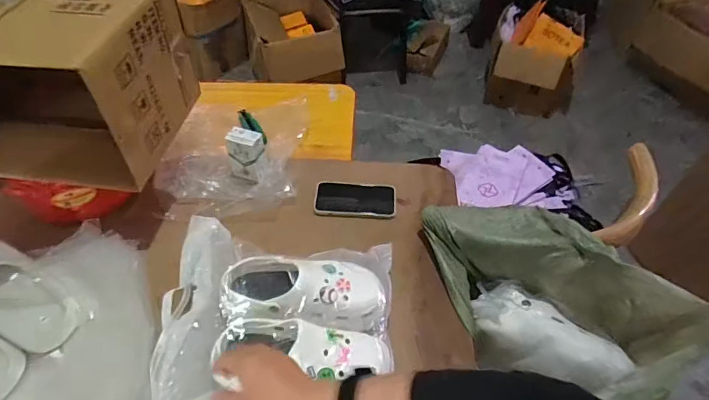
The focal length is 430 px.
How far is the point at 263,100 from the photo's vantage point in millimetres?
1044

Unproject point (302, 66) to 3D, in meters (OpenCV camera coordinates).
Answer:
(-0.217, -0.552, 1.802)

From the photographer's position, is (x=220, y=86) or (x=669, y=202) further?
(x=669, y=202)

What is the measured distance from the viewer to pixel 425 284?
2.499 ft

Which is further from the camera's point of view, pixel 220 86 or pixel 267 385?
pixel 220 86

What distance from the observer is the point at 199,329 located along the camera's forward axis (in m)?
0.61

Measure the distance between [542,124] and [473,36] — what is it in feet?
1.93

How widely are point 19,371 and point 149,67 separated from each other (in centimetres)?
48.0

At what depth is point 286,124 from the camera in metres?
1.00

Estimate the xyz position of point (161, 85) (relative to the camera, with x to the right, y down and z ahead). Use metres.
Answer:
(-0.323, -0.192, 0.726)

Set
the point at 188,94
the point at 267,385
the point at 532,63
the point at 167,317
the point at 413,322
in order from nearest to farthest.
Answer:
the point at 267,385 < the point at 167,317 < the point at 413,322 < the point at 188,94 < the point at 532,63

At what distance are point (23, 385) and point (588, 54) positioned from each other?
8.519 ft

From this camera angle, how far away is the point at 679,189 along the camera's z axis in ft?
4.33

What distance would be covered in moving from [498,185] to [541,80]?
94.5 centimetres

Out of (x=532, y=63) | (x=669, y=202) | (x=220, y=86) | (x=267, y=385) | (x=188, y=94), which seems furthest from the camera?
(x=532, y=63)

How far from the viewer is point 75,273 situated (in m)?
0.67

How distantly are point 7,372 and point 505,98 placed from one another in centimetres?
171.8

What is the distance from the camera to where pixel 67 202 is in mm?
785

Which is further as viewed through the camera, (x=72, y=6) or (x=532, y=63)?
(x=532, y=63)

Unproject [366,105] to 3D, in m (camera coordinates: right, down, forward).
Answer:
(0.056, -0.437, 2.004)

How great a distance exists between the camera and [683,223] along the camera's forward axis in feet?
4.49

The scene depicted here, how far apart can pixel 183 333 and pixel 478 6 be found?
1.93m

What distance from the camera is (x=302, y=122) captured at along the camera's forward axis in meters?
1.01
